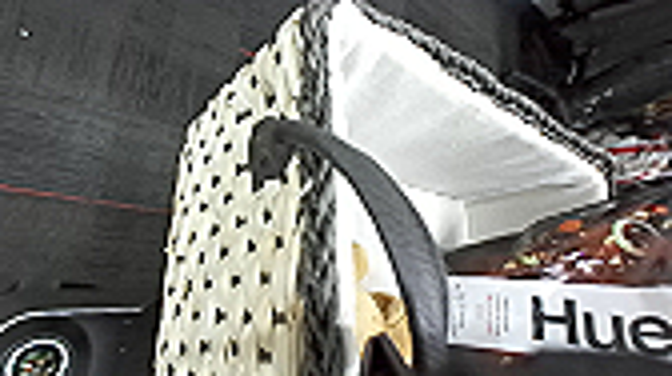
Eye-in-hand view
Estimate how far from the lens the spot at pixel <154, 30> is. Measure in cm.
79 cm
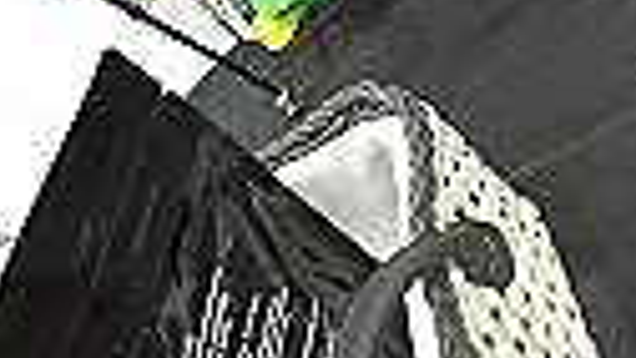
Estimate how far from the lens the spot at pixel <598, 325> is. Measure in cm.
69 cm
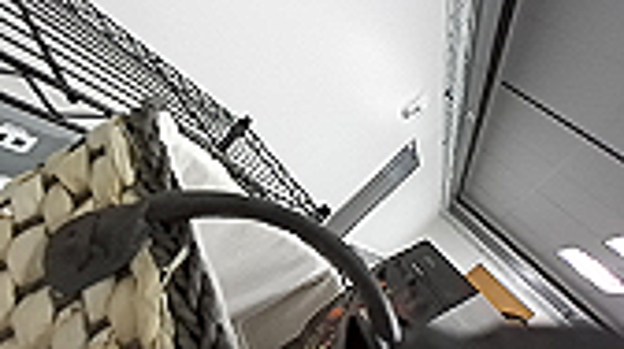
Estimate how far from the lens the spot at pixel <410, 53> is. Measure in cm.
114 cm
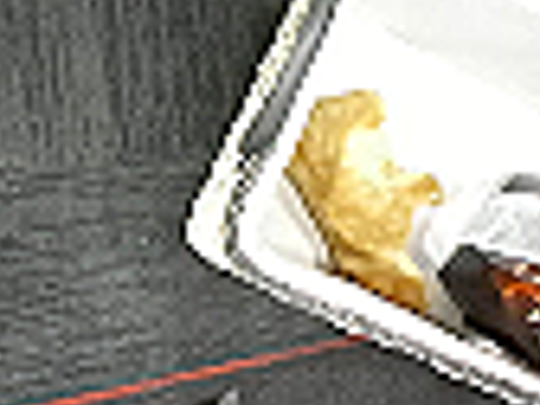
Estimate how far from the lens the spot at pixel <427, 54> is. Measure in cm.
54 cm
